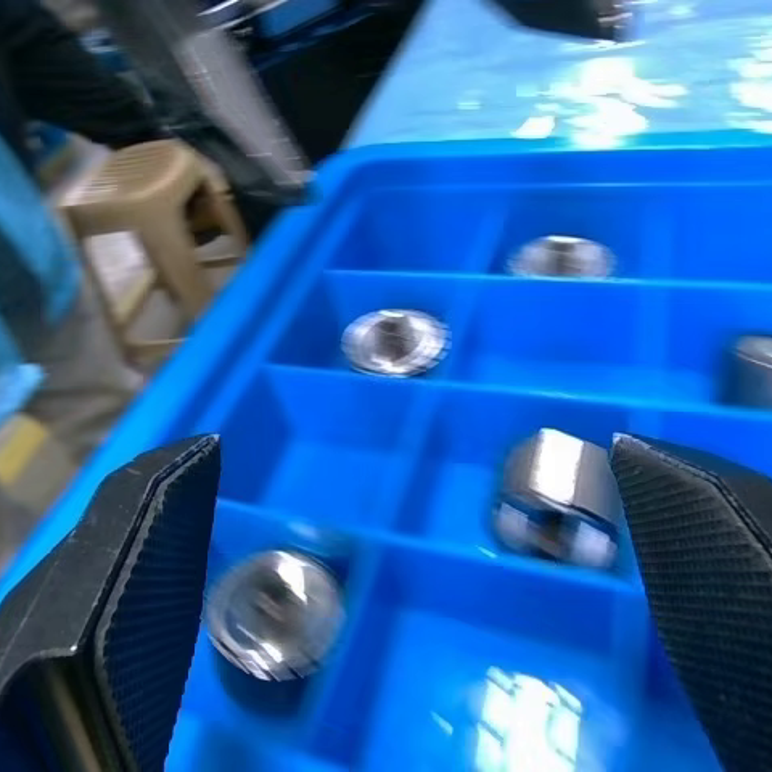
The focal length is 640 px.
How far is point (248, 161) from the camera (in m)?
0.107
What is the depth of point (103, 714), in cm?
6.1
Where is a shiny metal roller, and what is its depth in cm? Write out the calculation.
Position in the image: (393, 341)
Edge pixels: (343, 343), (447, 343)
Size in pixels = 447 − 343 = 104 px
Physical size ≈ 3.4 cm
Distance = focal length × physical size / size in pixels = 640 × 3.4 / 104 = 20.9 cm
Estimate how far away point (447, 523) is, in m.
0.178
